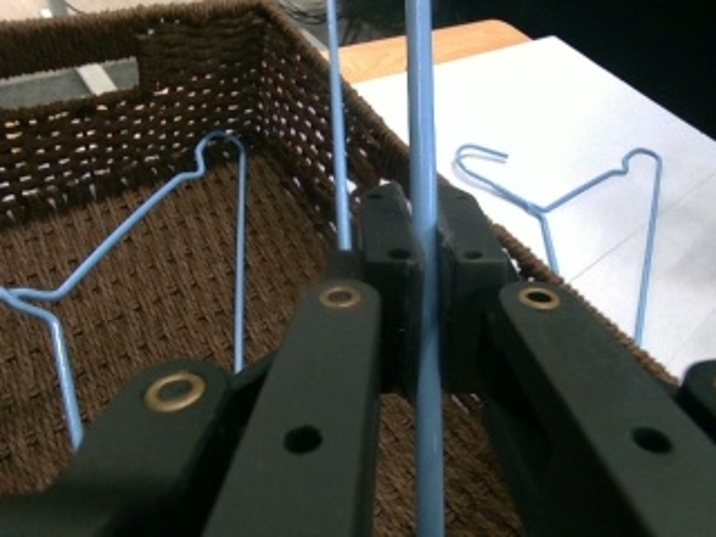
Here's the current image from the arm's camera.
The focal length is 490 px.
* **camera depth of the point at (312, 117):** 331 mm
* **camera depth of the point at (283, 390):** 61 mm
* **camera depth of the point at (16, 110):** 291 mm
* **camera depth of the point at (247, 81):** 370 mm
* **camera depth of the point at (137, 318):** 294 mm
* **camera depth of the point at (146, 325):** 292 mm
